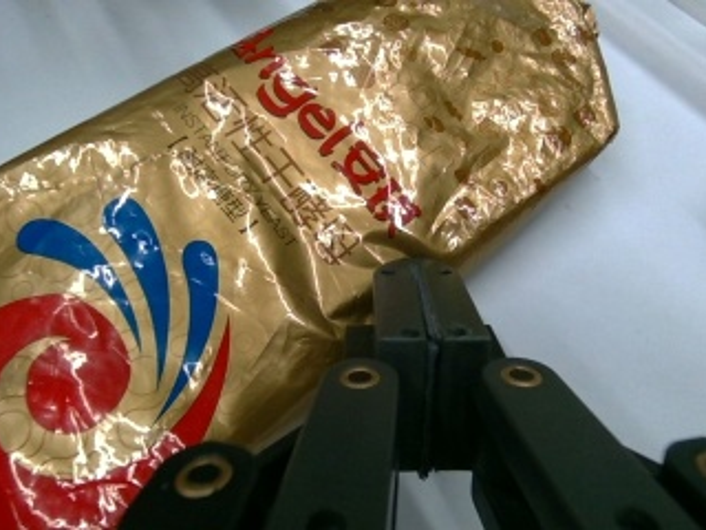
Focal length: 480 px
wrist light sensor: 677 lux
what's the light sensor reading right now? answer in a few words 677 lux
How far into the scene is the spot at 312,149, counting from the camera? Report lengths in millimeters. 97 mm
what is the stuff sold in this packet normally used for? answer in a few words making dough rise
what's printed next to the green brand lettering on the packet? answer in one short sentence the brand lettering is actually red, and there's smaller dark text next to it.
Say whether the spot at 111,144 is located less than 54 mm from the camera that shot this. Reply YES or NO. NO
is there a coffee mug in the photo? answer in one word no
